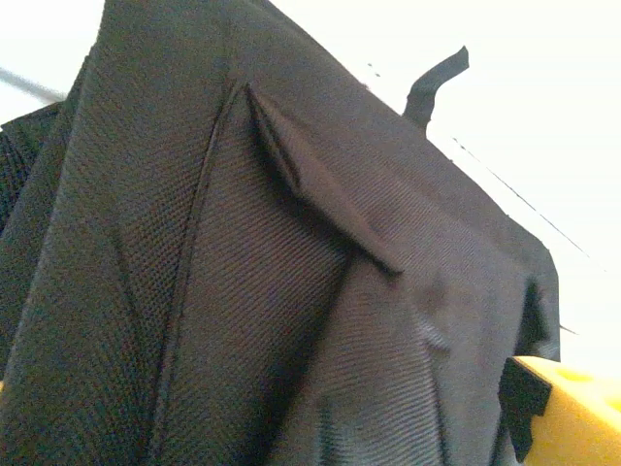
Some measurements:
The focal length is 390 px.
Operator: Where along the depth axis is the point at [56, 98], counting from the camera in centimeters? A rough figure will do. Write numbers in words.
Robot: thirteen centimetres
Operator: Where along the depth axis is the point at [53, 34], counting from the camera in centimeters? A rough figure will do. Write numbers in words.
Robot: thirteen centimetres
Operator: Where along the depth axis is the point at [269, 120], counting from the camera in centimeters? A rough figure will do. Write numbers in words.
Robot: fifteen centimetres
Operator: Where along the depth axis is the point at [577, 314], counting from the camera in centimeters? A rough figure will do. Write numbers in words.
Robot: forty-five centimetres
